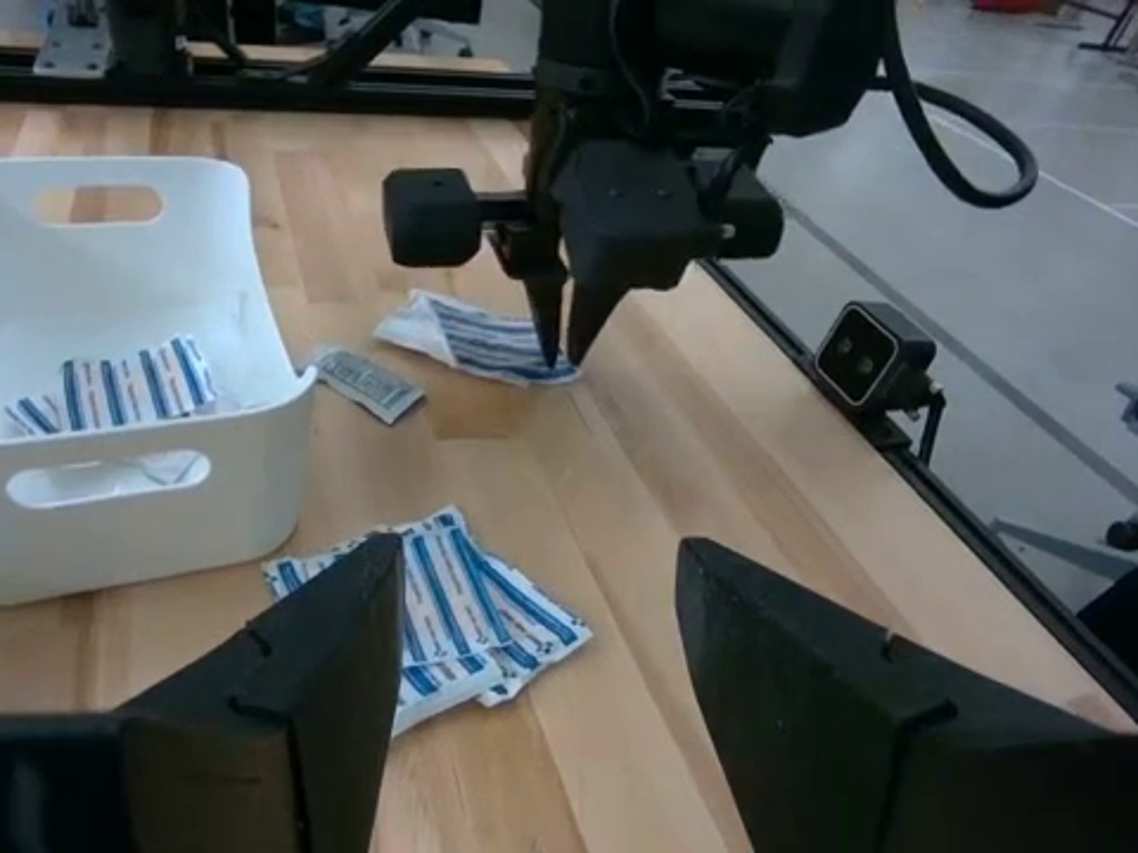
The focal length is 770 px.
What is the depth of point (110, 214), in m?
0.481
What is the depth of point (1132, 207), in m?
3.024
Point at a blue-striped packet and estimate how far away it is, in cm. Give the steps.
Pixel: (482, 342)
Opposite edges: (389, 315), (576, 368)
Size in the image = sqrt((576 - 389)^2 + (368 - 315)^2) = 194 px
Actual size: about 10.9 cm
Depth = focal length * actual size / size in the image = 770 * 10.9 / 194 = 43.3 cm
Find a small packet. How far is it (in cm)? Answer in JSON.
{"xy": [356, 377], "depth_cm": 38.6}
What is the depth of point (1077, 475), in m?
1.831
